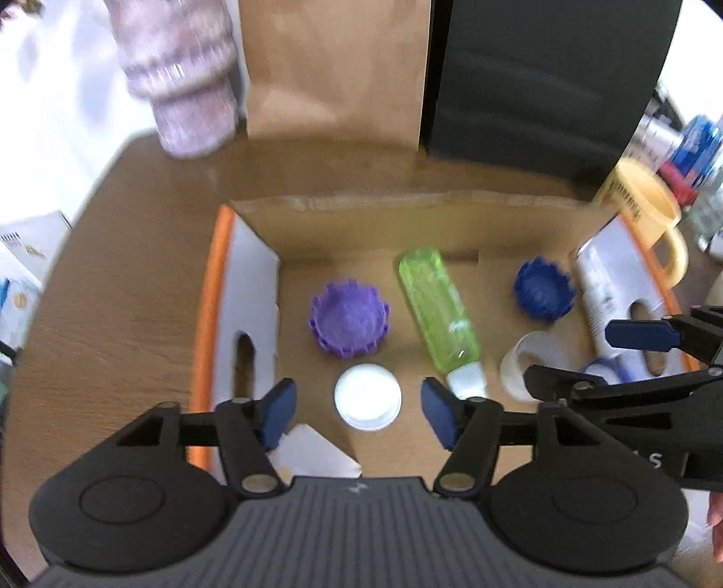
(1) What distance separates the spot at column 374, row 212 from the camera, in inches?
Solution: I'd say 8.8 in.
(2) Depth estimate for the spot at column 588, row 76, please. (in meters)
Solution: Its depth is about 0.227 m.
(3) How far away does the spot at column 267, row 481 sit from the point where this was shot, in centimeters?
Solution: Roughly 6.0 cm from the viewpoint.
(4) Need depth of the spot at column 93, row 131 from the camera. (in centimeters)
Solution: Maybe 38.8 cm.
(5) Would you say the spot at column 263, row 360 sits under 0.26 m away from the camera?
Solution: yes
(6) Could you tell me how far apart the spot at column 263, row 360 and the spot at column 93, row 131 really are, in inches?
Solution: They're about 21.6 in apart.
